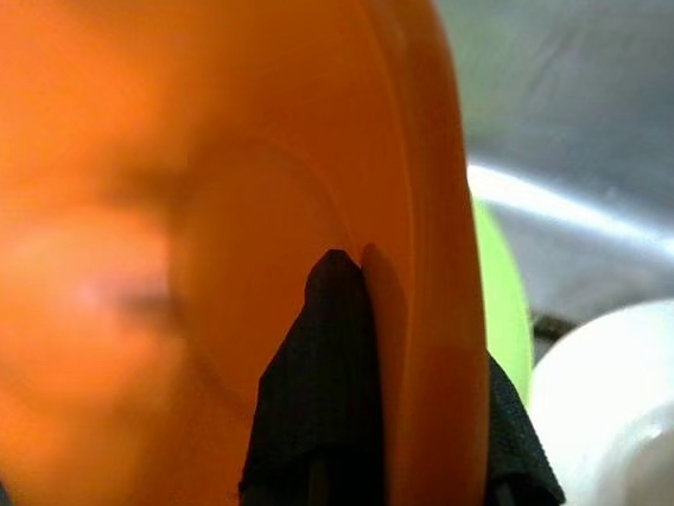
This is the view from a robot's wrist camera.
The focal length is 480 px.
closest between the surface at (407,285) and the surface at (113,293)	The surface at (407,285).
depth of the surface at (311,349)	6.7 cm.
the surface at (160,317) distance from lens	15.8 cm.
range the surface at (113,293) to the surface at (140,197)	3.3 cm.
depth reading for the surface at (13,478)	14.3 cm.
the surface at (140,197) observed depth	15.6 cm.
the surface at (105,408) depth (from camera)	15.3 cm.
